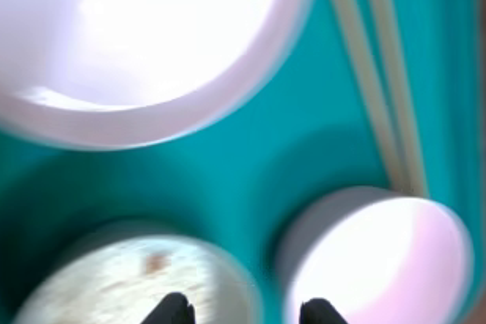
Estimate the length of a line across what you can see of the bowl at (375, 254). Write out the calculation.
Real size ≈ 12.4 cm
Edges: (275, 260), (467, 292)
Size in pixels = sqrt((467 - 275)^2 + (292 - 260)^2) = 195 px
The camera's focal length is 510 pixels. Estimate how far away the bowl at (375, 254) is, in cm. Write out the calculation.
Depth = focal length * real size / size in pixels = 510 * 12.4 / 195 = 32.4 cm
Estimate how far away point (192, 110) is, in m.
0.259
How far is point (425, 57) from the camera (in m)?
0.312
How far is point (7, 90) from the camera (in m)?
0.230
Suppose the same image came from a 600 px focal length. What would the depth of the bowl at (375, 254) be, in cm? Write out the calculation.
Depth = focal length * real size / size in pixels = 600 * 12.4 / 195 = 38.2 cm
